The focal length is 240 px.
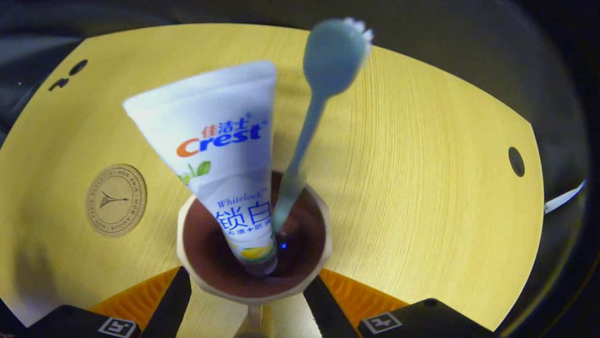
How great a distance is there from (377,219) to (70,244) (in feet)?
1.162

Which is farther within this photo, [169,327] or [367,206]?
[367,206]

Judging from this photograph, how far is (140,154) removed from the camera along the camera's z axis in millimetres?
216

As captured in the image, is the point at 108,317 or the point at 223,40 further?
the point at 223,40

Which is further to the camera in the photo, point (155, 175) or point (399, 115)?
point (399, 115)

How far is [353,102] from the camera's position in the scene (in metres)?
0.266

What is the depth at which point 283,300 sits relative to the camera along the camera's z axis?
0.178 m

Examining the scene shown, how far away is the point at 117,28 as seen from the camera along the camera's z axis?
296mm

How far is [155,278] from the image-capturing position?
0.337 feet

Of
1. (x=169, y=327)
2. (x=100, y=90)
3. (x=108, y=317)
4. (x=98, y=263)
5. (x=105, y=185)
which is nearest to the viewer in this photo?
(x=108, y=317)

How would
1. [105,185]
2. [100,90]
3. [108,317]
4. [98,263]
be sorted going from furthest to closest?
1. [100,90]
2. [105,185]
3. [98,263]
4. [108,317]

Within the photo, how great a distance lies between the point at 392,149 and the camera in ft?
0.804

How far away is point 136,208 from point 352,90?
29.6 centimetres

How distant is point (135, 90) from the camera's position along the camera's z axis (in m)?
0.253

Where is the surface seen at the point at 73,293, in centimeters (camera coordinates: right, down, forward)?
(-25.8, 18.3, 13.5)

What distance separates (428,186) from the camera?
0.231m

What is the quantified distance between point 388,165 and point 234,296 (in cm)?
20.5

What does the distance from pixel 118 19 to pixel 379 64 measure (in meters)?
0.503

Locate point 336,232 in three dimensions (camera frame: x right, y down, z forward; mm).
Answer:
(36, 66, 207)

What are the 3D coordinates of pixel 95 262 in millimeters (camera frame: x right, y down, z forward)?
(-217, 125, 160)

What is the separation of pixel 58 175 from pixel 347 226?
0.382 metres

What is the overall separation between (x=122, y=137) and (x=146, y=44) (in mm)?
238

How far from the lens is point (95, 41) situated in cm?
31.2
